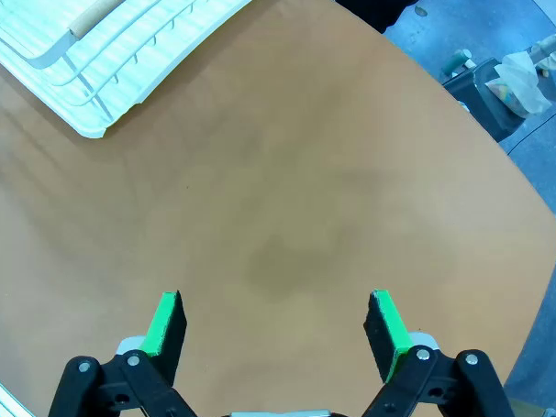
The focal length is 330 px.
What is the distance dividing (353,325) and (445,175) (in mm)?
196

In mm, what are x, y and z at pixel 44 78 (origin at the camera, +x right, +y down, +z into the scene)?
(-256, -145, 282)

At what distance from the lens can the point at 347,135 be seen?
1.084 ft

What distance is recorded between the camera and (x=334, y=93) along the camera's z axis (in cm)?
33.5

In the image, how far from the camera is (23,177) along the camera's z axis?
0.269 metres

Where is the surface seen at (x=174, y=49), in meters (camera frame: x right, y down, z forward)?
(-0.107, -0.164, 0.306)

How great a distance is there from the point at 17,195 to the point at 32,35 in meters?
0.205

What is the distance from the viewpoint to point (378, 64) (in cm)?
35.2

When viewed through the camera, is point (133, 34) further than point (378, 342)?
Yes

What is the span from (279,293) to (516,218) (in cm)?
32.3

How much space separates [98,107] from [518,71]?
3.350 feet

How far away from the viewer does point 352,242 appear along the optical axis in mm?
316

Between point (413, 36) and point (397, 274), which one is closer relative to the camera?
point (397, 274)

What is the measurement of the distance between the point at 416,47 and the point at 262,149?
4.402ft

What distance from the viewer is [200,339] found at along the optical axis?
0.279 meters

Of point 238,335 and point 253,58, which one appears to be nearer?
point 238,335

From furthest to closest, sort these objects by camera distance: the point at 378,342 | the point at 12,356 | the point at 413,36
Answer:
the point at 413,36 > the point at 12,356 > the point at 378,342

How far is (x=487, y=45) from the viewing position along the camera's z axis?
1.403 meters

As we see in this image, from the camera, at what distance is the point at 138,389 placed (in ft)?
0.257

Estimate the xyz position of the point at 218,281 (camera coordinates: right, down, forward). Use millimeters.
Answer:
(-53, 65, 289)

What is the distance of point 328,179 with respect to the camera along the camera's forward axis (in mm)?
320

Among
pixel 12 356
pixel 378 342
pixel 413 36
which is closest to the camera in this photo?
pixel 378 342
